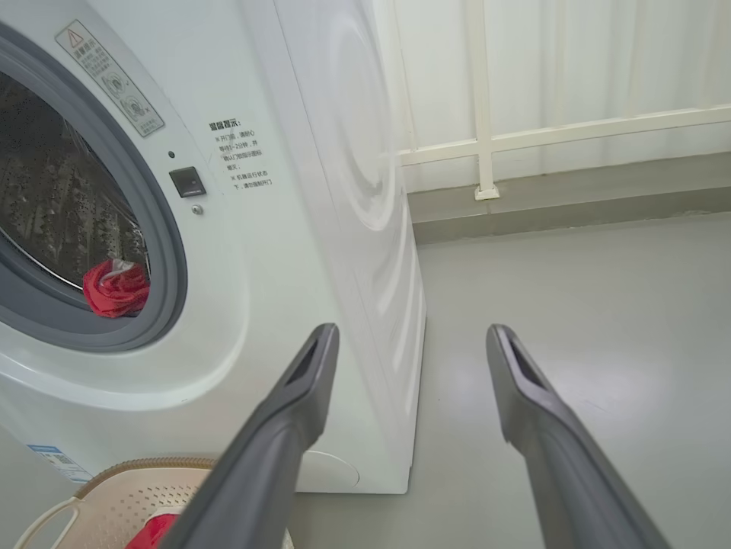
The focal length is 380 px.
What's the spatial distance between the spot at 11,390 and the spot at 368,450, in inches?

Estimated: 19.7 in.

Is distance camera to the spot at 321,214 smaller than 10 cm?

nope

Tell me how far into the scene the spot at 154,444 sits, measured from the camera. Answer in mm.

535 mm from the camera.

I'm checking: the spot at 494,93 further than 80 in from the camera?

nope

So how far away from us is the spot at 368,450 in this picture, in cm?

The spot at 368,450 sits about 45.4 cm away.

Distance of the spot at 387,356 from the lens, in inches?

The depth is 19.0 in.

